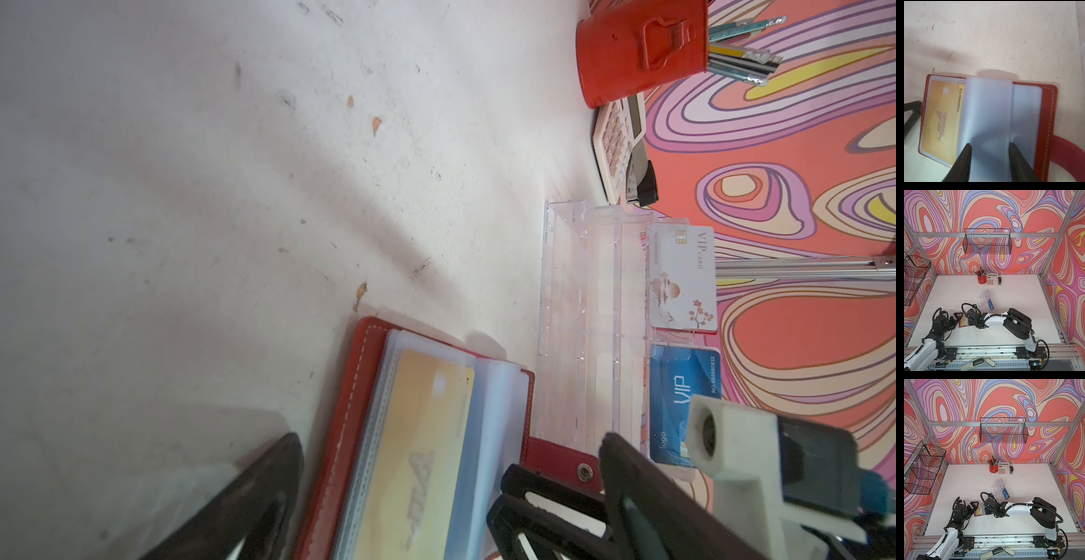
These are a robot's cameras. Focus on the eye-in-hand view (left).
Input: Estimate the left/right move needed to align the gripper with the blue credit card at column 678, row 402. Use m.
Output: Right 0.191m
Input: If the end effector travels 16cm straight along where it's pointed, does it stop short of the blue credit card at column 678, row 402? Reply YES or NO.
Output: NO
